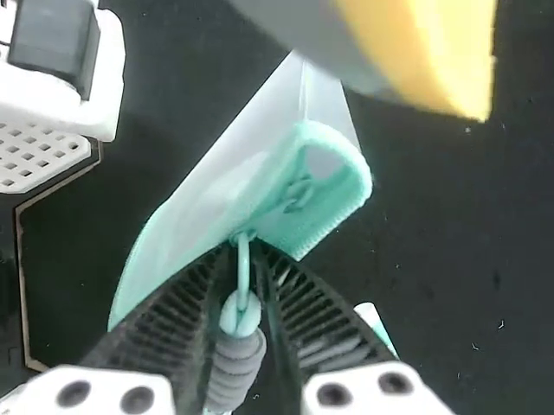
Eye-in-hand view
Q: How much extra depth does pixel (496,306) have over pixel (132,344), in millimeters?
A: 251
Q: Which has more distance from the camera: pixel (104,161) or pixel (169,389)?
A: pixel (104,161)
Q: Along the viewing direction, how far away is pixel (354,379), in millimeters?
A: 79
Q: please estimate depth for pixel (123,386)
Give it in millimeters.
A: 74
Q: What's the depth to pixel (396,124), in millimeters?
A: 308
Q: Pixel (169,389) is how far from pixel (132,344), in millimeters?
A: 17
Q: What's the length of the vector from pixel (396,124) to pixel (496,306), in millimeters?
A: 181
